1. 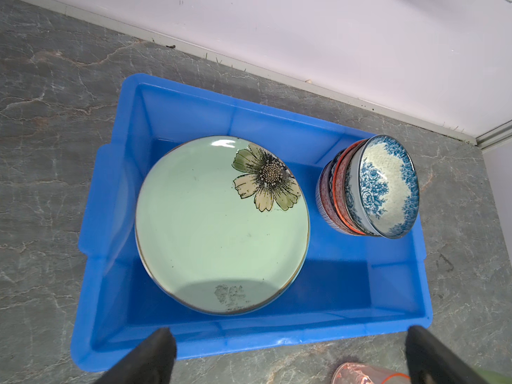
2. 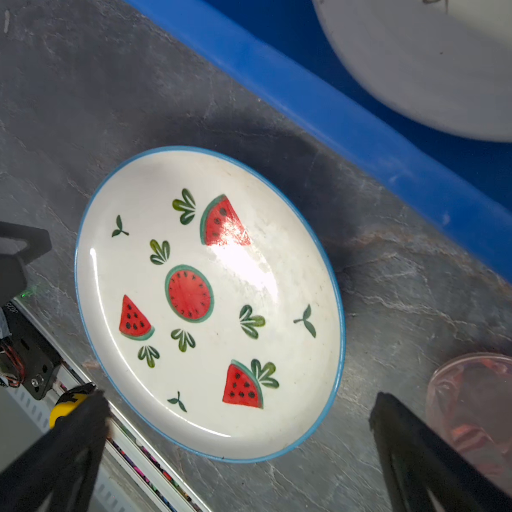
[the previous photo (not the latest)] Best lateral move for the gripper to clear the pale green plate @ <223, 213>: right.
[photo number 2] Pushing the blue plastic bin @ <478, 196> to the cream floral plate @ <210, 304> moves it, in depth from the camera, farther
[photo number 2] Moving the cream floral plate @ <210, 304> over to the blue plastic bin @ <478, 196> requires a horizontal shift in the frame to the right.
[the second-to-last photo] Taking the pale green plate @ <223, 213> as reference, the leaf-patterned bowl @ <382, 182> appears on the right side in the photo.
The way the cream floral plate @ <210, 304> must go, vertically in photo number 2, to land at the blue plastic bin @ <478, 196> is up.
